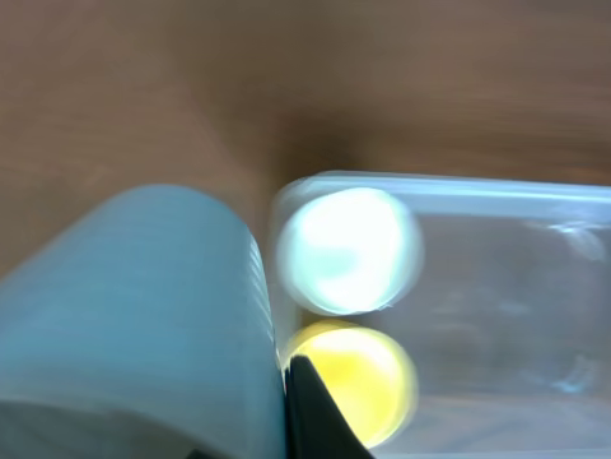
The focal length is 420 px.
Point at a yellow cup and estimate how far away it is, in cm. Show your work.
Position in the image: (362, 362)
Opposite edges: (313, 326), (406, 420)
Span in pixels = √((406 − 313)² + (420 − 326)²) = 132 px
True span ≈ 8.6 cm
Depth = focal length × true span / span in pixels = 420 × 8.6 / 132 = 27.4 cm
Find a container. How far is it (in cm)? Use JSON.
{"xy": [528, 323], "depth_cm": 36.4}
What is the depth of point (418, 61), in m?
0.355
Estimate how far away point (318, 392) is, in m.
0.074
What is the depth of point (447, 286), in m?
0.357
